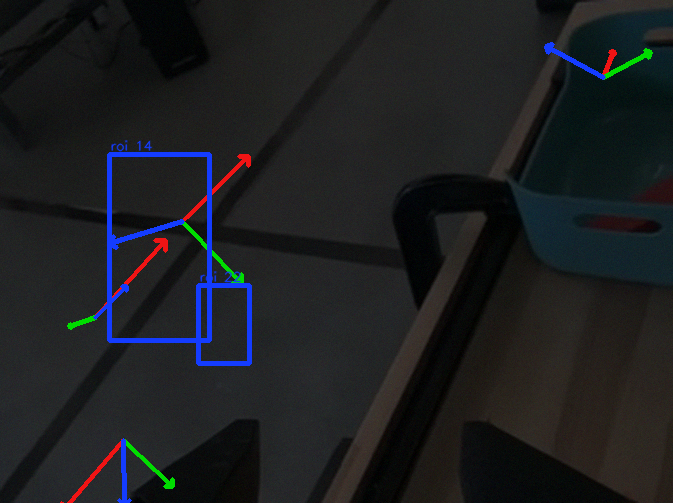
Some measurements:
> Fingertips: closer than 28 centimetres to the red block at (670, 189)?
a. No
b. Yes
a
